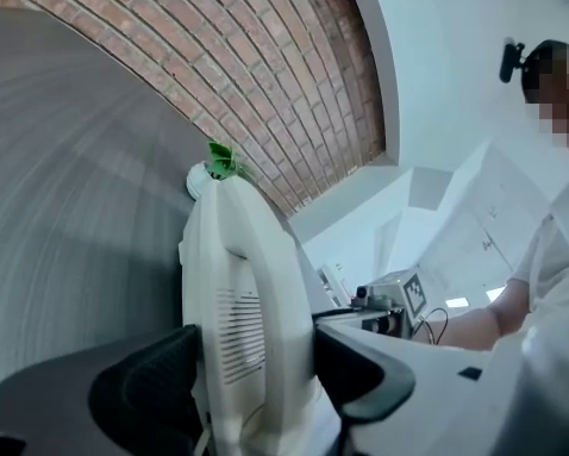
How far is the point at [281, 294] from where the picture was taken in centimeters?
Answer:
8.9 centimeters.
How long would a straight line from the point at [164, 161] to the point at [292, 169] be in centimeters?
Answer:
65.0 centimeters.
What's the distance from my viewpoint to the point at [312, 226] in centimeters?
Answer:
96.7 centimeters.
